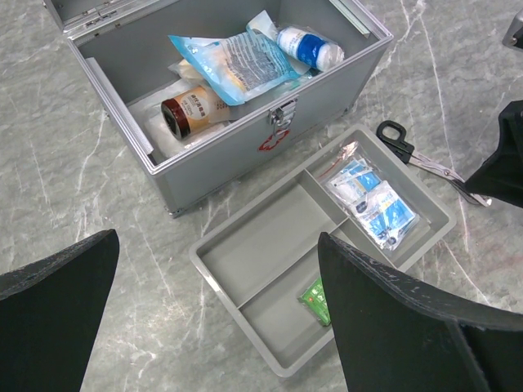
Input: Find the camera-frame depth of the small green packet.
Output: Approximately 33.5 cm
